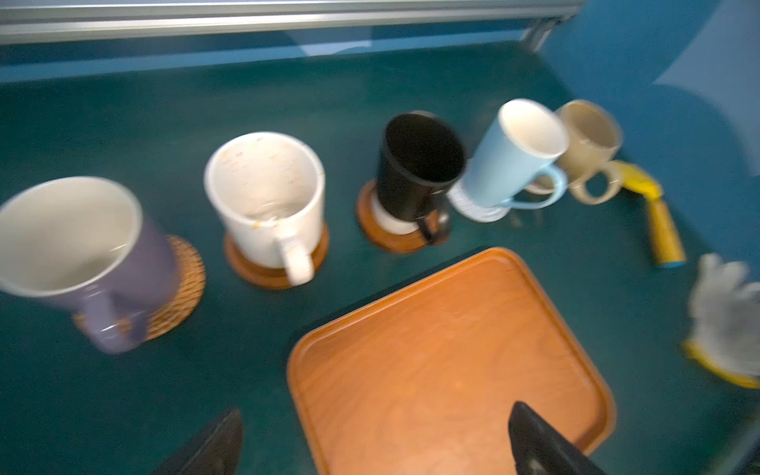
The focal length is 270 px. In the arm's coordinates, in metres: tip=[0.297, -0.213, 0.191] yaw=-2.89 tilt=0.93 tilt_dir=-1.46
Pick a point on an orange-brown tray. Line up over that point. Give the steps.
Orange-brown tray: at (407, 380)
Going straight down, the gripper lands at: (336, 405)
Gap right in the image ≈ 0.070 m
Gap up in the image ≈ 0.020 m
Image right, in the arm's axes = (cos(yaw), sin(yaw)) = (cos(-2.89), sin(-2.89)) = (-0.969, -0.249)
Image up, in the arm's axes = (-sin(yaw), cos(yaw)) = (0.249, -0.969)
Move = gap right × image right + gap up × image up = 0.070 × (-0.969, -0.249) + 0.020 × (0.249, -0.969) = (-0.063, -0.037) m
Target = tip + move = (0.297, -0.213) + (-0.063, -0.037) = (0.234, -0.250) m
Distance to move = √((-0.063)² + (-0.037)²) = 0.073 m
Lined up before the move (within 0.02 m)? 0.073 ≥ 0.02, so no
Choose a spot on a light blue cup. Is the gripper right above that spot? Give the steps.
Light blue cup: at (513, 167)
Going straight down, the gripper lands at: (336, 405)
Gap right in the image ≈ 0.180 m
Gap up in the image ≈ 0.224 m
Image right, in the arm's axes = (cos(yaw), sin(yaw)) = (cos(-2.89), sin(-2.89)) = (-0.969, -0.249)
Image up, in the arm's axes = (-sin(yaw), cos(yaw)) = (0.249, -0.969)
Move = gap right × image right + gap up × image up = 0.180 × (-0.969, -0.249) + 0.224 × (0.249, -0.969) = (-0.119, -0.262) m
Target = tip + move = (0.297, -0.213) + (-0.119, -0.262) = (0.178, -0.475) m
Distance to move = √((-0.119)² + (-0.262)²) = 0.288 m
Lined up (within 0.02 m)? 0.288 ≥ 0.02, so no
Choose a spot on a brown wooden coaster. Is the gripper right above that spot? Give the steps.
Brown wooden coaster: at (397, 243)
Going straight down, the gripper lands at: (336, 405)
Gap right in the image ≈ 0.062 m
Gap up in the image ≈ 0.160 m
Image right, in the arm's axes = (cos(yaw), sin(yaw)) = (cos(-2.89), sin(-2.89)) = (-0.969, -0.249)
Image up, in the arm's axes = (-sin(yaw), cos(yaw)) = (0.249, -0.969)
Move = gap right × image right + gap up × image up = 0.062 × (-0.969, -0.249) + 0.160 × (0.249, -0.969) = (-0.020, -0.170) m
Target = tip + move = (0.297, -0.213) + (-0.020, -0.170) = (0.277, -0.383) m
Distance to move = √((-0.020)² + (-0.170)²) = 0.171 m
Lined up (within 0.02 m)? 0.171 ≥ 0.02, so no
